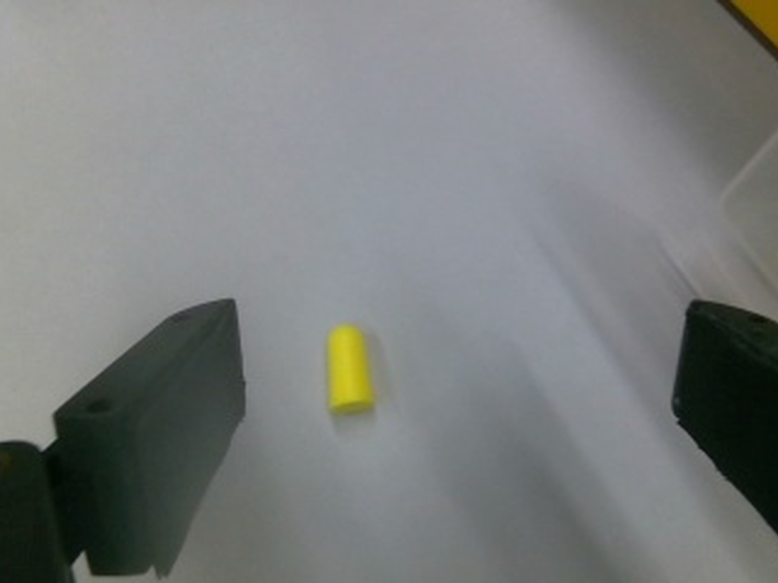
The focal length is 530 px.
Before the grasp: does the yellow earplug at (348, 368) fit within a 2.6 centimeters grip aperture? Answer: yep
Sanity check: how long is the yellow earplug at (348, 368) really? Report lengths in cm. Answer: approximately 2.4 centimeters
At what distance from the camera does the yellow earplug at (348, 368) appear? Report lengths in cm. Answer: approximately 14.4 centimeters
